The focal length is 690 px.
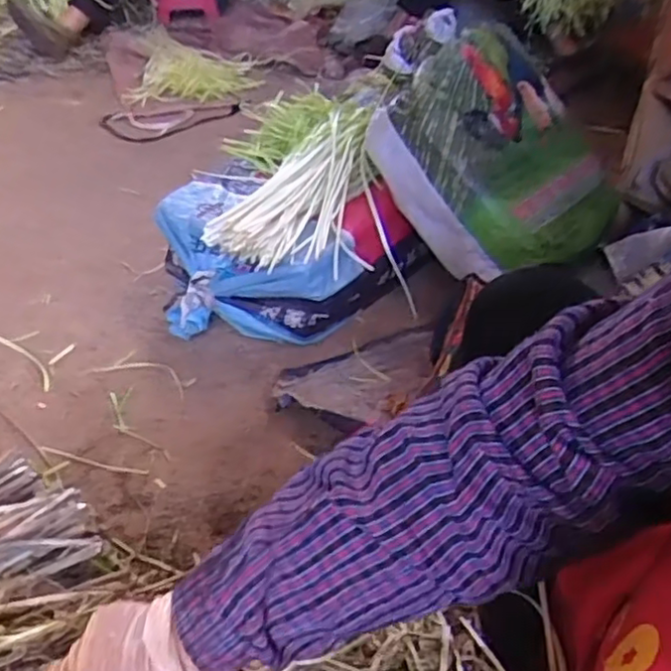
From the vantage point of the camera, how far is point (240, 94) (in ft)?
7.546

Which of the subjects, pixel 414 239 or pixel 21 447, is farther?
pixel 414 239

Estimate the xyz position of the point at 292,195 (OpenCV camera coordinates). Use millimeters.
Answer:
(-72, -235, 1155)

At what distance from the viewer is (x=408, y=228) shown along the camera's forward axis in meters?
1.283

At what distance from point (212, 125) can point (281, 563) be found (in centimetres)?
186.4

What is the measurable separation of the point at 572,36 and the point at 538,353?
254.8cm

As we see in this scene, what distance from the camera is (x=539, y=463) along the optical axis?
35.5cm

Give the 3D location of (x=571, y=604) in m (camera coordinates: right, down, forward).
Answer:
(0.175, 0.201, 0.514)

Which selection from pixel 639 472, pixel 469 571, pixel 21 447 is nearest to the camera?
pixel 639 472

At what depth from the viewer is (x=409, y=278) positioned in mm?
1282

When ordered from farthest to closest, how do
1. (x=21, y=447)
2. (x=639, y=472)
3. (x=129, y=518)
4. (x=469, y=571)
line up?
(x=21, y=447) → (x=129, y=518) → (x=469, y=571) → (x=639, y=472)

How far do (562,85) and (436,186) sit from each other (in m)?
1.695

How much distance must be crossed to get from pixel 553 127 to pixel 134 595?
3.740 feet

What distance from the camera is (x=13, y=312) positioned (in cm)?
127.1

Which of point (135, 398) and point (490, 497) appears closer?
point (490, 497)

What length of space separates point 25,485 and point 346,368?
560mm

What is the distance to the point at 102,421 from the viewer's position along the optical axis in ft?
3.414

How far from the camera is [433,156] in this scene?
3.665 ft

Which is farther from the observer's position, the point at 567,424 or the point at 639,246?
the point at 639,246

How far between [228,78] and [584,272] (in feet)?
5.287

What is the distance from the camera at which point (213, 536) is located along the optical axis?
87.0 cm

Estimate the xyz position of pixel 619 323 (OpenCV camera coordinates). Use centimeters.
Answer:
(13.3, -0.6, 32.4)

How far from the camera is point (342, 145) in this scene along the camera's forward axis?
128.7cm
